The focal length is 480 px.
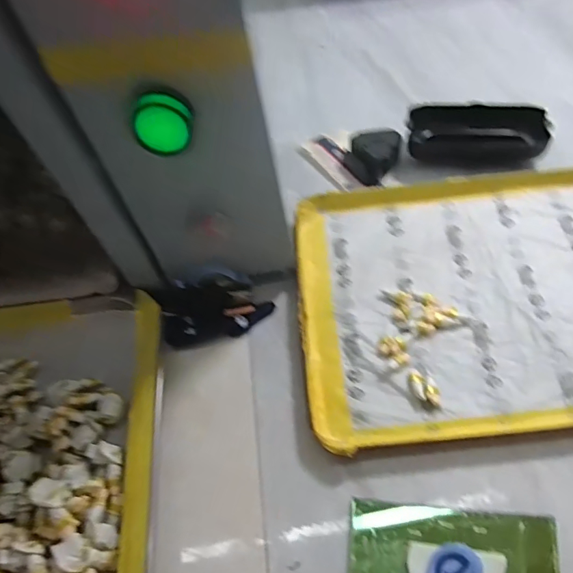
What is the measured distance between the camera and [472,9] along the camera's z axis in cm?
52.7

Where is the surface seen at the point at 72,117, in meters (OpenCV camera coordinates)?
(-0.098, -0.077, 0.246)

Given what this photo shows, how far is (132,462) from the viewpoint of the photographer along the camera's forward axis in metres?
0.265

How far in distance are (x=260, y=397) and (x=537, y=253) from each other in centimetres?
21.8

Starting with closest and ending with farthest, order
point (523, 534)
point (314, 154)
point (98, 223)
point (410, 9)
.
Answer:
point (523, 534) < point (98, 223) < point (314, 154) < point (410, 9)

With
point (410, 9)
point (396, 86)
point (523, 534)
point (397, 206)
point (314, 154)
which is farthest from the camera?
point (410, 9)

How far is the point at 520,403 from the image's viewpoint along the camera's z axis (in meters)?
0.263

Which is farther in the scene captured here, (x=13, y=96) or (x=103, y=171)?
(x=103, y=171)

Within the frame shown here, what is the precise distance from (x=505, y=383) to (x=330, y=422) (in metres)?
0.109

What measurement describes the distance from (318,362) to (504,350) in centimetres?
11.8

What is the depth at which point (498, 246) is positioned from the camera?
0.337 m

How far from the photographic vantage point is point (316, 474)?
0.262 meters

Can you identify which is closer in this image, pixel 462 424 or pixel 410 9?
pixel 462 424

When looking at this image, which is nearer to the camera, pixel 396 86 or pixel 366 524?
pixel 366 524

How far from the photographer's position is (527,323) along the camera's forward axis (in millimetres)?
294

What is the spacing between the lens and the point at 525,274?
319 millimetres

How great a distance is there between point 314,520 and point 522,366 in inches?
6.07

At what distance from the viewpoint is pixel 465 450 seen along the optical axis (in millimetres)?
259

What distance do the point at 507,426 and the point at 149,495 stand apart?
0.655 ft

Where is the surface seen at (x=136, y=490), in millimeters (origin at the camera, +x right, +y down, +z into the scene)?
(-78, 108, 254)

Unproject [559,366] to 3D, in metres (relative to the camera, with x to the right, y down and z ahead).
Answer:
(0.166, 0.048, 0.271)

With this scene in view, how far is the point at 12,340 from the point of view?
34.0cm

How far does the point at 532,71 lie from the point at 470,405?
353 millimetres
